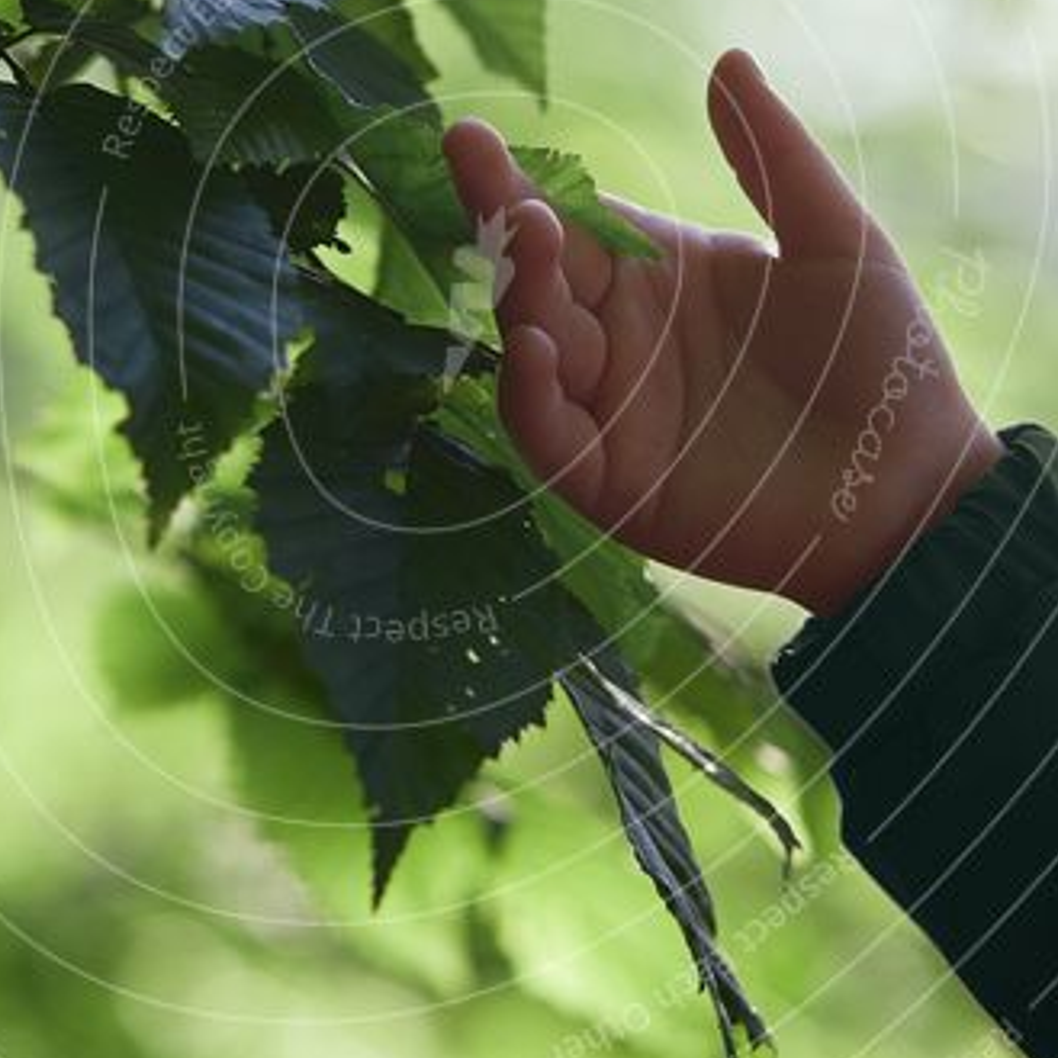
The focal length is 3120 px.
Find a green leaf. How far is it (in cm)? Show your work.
Position in the image: (410, 602)
Endpoints: (339, 397), (467, 783)
Size in the image = √((467 - 339)² + (783 - 397)²) = 407 px
Real size ≈ 7.2 cm
Distance = focal length · real size / size in the image = 3120 · 7.2 / 407 = 55.2 cm
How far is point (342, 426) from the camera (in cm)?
55.6
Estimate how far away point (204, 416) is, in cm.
52.6
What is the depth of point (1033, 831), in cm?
72.5
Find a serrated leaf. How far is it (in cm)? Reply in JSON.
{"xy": [667, 860], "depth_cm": 55.3}
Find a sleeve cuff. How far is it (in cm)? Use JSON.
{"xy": [950, 596], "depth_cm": 72.3}
